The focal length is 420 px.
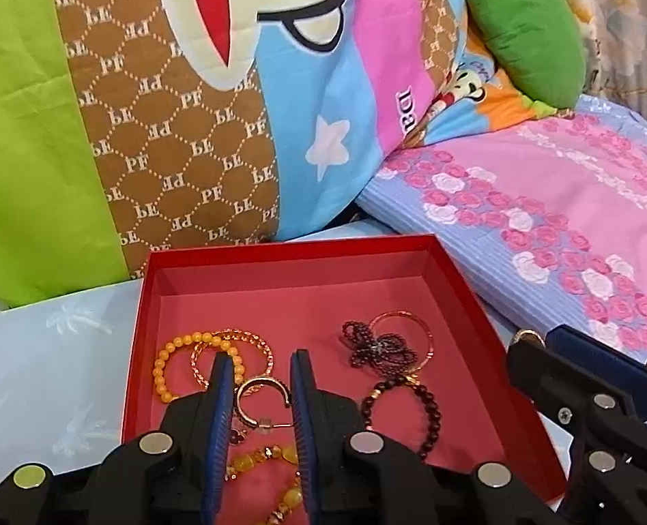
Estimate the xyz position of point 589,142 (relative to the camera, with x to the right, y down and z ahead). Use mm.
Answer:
(467, -199, 600)

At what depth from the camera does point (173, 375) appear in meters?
0.278

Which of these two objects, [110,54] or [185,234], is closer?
[110,54]

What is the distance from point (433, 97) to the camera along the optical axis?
477 mm

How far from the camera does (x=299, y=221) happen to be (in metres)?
0.402

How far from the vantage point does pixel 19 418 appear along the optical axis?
22.8 cm

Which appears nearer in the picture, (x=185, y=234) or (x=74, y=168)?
(x=74, y=168)

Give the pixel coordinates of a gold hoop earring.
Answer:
(259, 399)

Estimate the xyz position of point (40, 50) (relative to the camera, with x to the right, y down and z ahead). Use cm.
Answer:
(-18.7, -14.7, 21.1)

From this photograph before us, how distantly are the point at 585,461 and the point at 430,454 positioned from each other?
0.193 meters

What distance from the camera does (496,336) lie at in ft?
0.889

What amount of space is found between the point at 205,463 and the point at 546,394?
10.2 centimetres

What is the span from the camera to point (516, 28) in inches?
23.41

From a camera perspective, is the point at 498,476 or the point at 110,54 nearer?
the point at 498,476

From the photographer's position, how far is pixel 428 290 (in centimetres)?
37.0

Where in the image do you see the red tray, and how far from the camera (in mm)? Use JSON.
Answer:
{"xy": [519, 412], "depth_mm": 240}

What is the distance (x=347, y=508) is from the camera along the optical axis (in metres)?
0.068

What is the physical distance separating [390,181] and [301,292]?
6.45 inches

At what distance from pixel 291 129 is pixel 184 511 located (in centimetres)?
32.0
